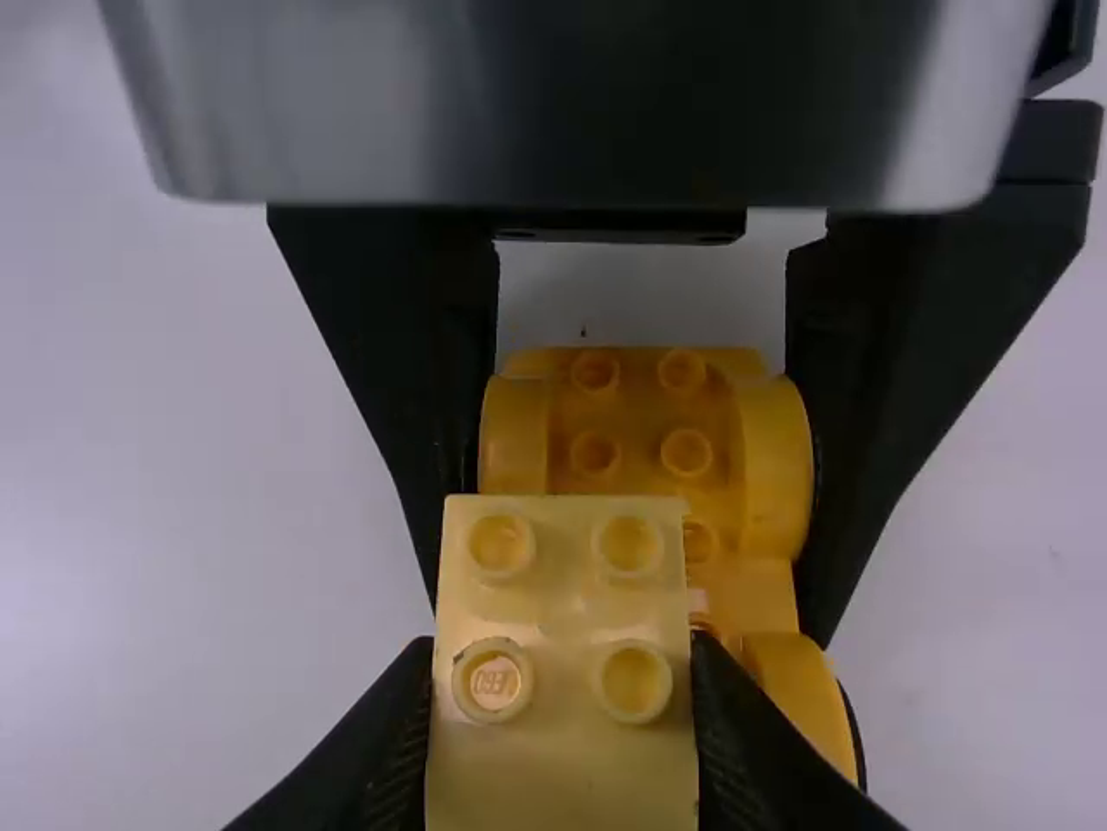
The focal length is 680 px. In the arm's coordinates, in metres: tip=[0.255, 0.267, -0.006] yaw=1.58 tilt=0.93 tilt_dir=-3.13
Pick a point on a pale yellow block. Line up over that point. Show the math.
Pale yellow block: pixel (566, 591)
Where the gripper would land: (560, 672)
Gap right in the image ≈ 0.001 m
Gap up in the image ≈ 0.008 m
Image right, in the arm's axes = (cos(yaw), sin(yaw)) = (cos(1.58), sin(1.58)) = (-0.009, 1.000)
Image up, in the arm's axes = (-sin(yaw), cos(yaw)) = (-1.000, -0.009)
Move = gap right * image right + gap up * image up = 0.001 * (-0.009, 1.000) + 0.008 * (-1.000, -0.009) = (-0.008, 0.001) m
New position = tip + move = (0.255, 0.267) + (-0.008, 0.001) = (0.247, 0.268) m
Length of the move = sqrt((-0.008)^2 + 0.001^2) = 0.008 m
Lined up before moving (within 0.02 m)? 0.008 < 0.02, so yes
